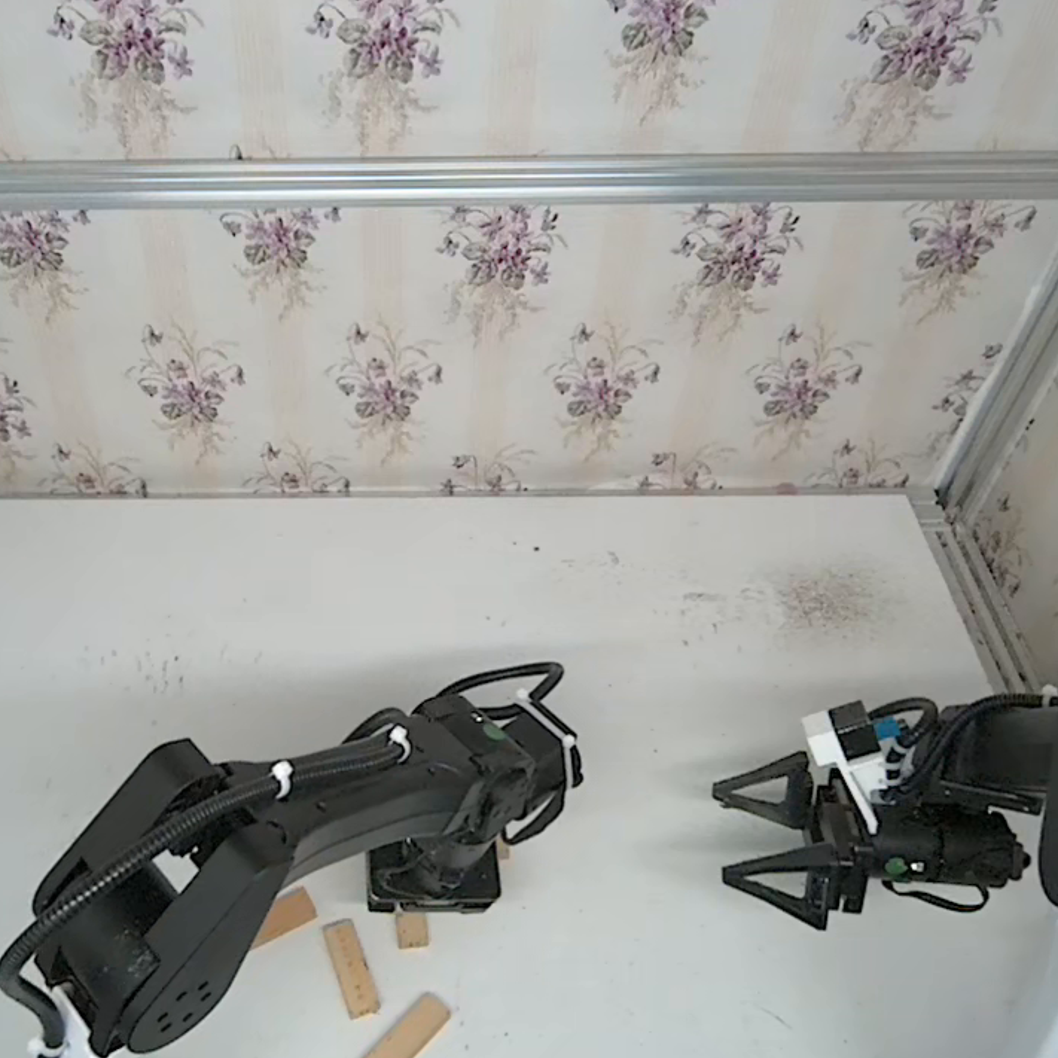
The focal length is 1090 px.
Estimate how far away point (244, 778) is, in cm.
54.8
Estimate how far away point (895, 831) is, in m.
0.80
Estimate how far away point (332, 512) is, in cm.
126.6
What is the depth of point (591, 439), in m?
1.23
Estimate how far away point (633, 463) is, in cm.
124.6
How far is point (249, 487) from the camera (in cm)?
126.0
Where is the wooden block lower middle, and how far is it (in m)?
(356, 987), 0.865 m
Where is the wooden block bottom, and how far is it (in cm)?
(392, 1052), 83.9 cm
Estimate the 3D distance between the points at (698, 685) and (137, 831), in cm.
69.2
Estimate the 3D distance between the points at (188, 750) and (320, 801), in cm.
7.4
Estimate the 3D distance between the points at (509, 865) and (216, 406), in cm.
58.5
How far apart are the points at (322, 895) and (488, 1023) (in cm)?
17.4
